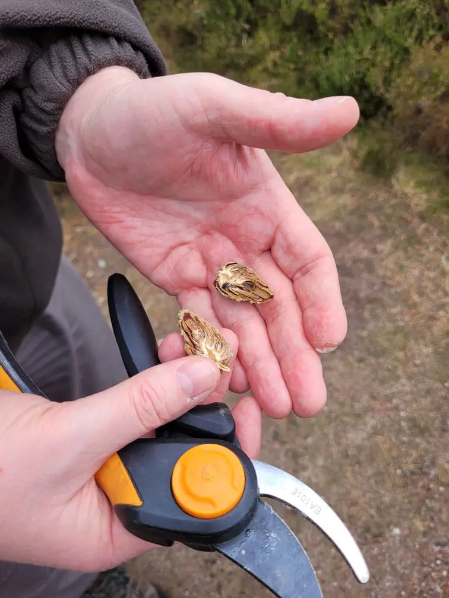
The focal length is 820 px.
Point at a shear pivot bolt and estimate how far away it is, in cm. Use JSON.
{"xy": [208, 481], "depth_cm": 28.4}
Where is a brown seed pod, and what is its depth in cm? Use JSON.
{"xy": [242, 284], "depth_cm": 34.9}
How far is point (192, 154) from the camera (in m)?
0.338
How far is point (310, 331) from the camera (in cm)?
34.2
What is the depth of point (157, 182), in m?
0.352
